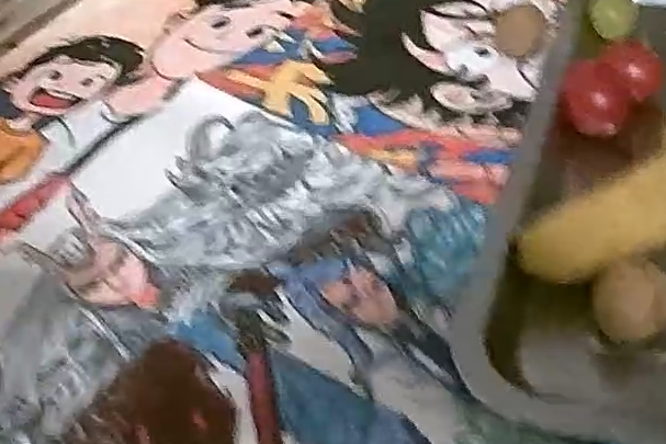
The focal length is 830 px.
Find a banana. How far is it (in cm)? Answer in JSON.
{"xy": [644, 206], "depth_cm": 27.6}
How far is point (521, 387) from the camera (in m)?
0.26
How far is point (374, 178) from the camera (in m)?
0.34
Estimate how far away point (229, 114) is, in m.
0.38
